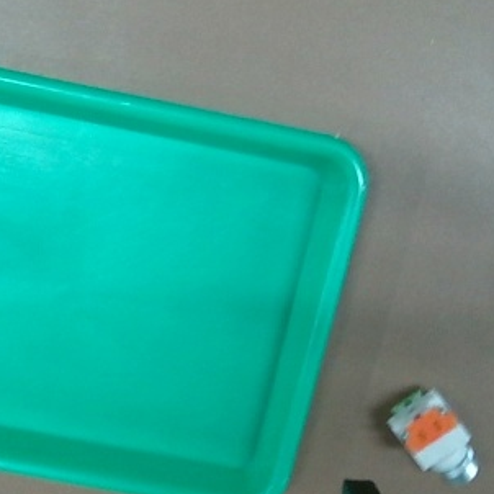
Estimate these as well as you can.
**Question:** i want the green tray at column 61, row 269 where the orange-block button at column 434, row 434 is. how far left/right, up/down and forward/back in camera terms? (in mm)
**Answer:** right 241 millimetres, down 107 millimetres and forward 4 millimetres

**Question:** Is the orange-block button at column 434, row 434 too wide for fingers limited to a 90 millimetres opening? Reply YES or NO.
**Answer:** NO

